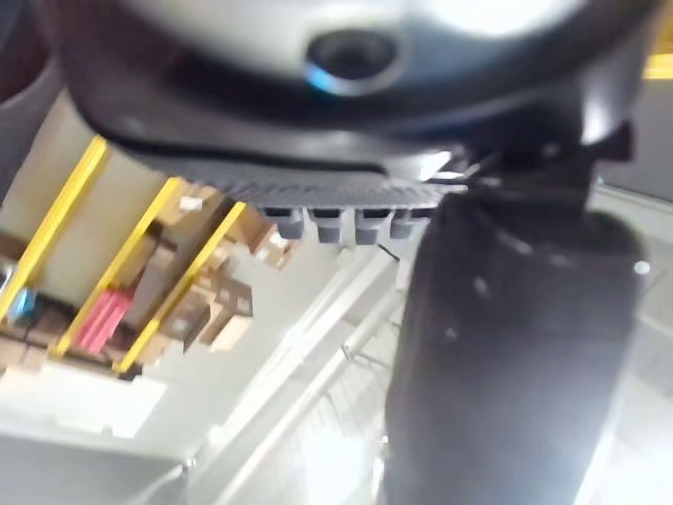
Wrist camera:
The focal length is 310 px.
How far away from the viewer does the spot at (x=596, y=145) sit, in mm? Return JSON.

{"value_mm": 46}

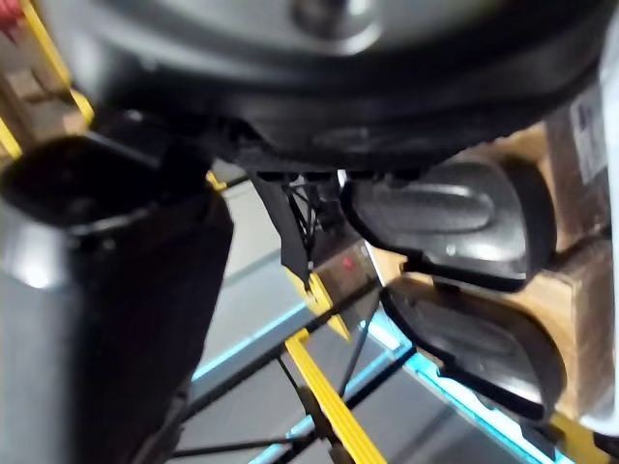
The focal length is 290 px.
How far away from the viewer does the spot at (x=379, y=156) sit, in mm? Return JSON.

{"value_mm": 67}

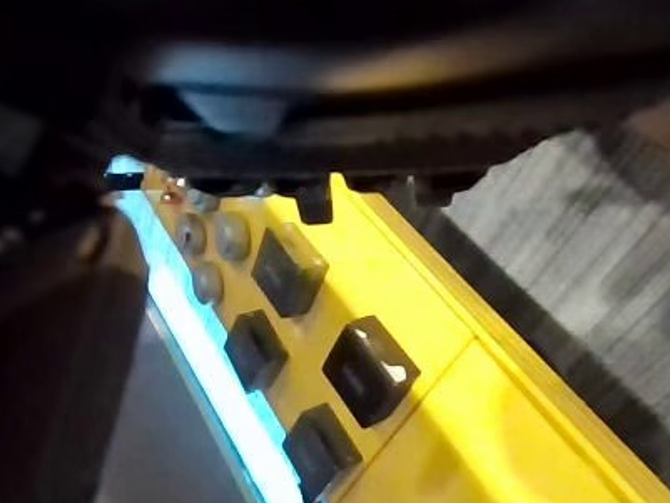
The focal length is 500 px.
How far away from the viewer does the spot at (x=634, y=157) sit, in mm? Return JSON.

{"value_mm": 718}

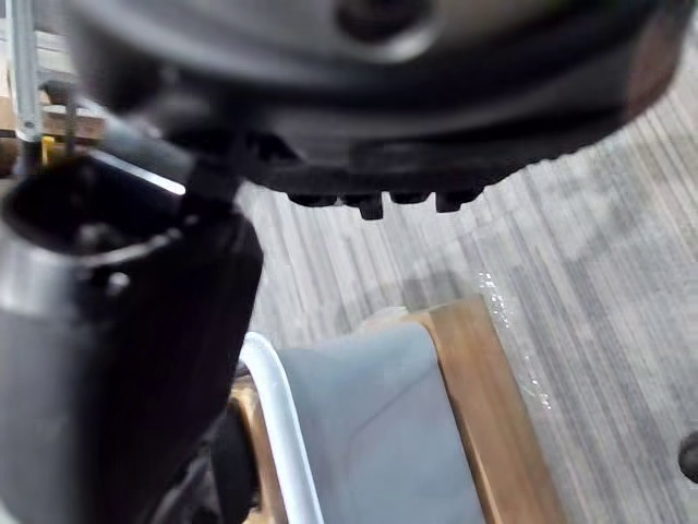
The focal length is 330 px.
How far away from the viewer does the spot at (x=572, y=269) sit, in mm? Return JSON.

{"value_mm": 642}

